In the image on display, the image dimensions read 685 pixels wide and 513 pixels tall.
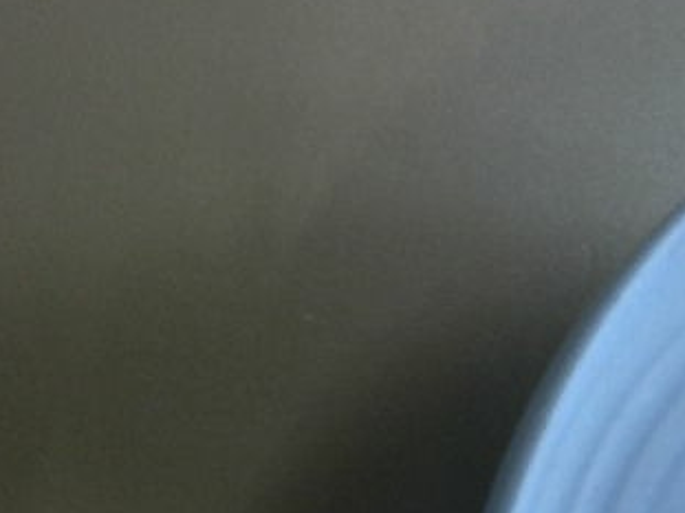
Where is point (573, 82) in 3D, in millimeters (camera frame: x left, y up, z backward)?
(-48, 36, -212)

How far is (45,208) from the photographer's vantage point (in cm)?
17.5

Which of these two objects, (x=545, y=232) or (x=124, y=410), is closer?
(x=124, y=410)

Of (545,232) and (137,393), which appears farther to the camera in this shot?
(545,232)

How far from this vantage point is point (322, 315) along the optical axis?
0.619ft

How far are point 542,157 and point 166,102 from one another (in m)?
0.076

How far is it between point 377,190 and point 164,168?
0.040 meters

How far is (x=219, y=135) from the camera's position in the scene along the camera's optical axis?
186mm

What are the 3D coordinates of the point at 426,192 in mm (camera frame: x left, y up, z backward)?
(-16, 12, -198)

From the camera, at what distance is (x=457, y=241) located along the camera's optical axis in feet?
0.653

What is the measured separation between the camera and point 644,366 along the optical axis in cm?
17.0

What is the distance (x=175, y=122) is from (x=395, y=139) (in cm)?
4.2

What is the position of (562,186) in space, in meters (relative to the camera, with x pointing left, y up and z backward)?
(-0.045, 0.014, -0.208)

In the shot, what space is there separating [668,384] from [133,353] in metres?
0.092

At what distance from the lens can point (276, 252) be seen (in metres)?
0.187

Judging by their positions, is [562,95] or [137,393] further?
[562,95]

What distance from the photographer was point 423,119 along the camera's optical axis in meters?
0.199

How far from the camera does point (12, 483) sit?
169 millimetres

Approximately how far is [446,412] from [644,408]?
1.54 inches

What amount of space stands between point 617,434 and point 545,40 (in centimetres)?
8.5

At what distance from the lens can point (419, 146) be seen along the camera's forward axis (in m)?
0.198
